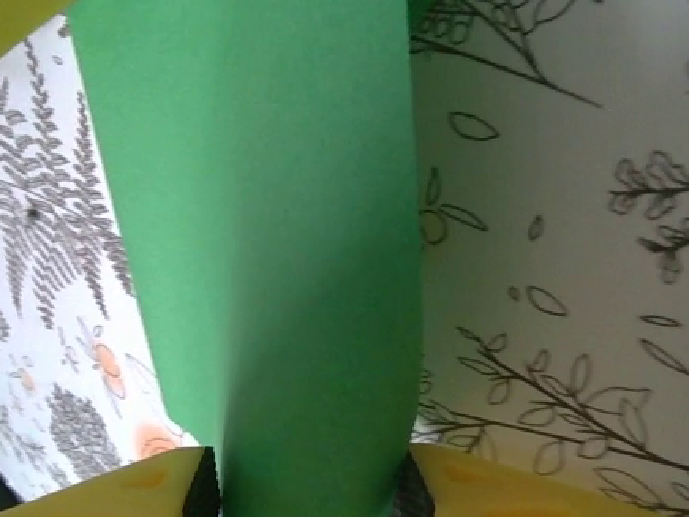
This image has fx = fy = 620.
Q1. From where this photo was taken, how far away is the spot at column 165, row 138?
A1. Roughly 10.4 centimetres from the viewpoint.

Q2. The spot at column 86, row 165 or the spot at column 463, row 211, farther from camera?
A2. The spot at column 86, row 165 is the more distant one.

Q3. From where this photo was taken, how far away is the spot at column 435, row 486?
A3. About 7.8 centimetres.

